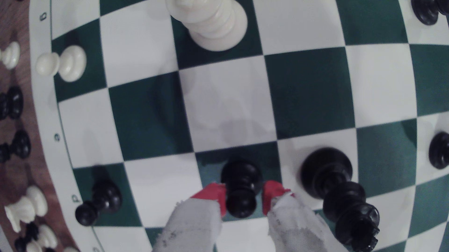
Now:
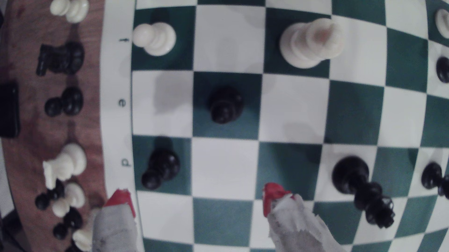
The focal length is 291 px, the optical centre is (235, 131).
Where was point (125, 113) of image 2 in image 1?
[61, 147]
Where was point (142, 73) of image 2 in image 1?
[66, 103]
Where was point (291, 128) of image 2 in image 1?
[229, 129]
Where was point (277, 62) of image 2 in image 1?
[190, 52]
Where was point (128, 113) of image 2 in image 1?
[64, 147]
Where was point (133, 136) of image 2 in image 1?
[74, 169]
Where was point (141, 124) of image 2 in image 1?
[76, 156]
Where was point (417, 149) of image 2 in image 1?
[414, 120]
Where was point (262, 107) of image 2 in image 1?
[187, 111]
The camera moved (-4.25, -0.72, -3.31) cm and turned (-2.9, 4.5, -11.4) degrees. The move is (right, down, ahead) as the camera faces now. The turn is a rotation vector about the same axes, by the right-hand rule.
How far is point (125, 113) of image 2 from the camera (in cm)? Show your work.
Same point in image 1: (61, 147)
Lens distortion: too large to triangulate
Depth by eye ≈ 16.1 cm
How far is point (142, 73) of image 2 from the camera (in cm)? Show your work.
Same point in image 1: (66, 103)
Lens distortion: too large to triangulate
Depth by eye ≈ 15.4 cm
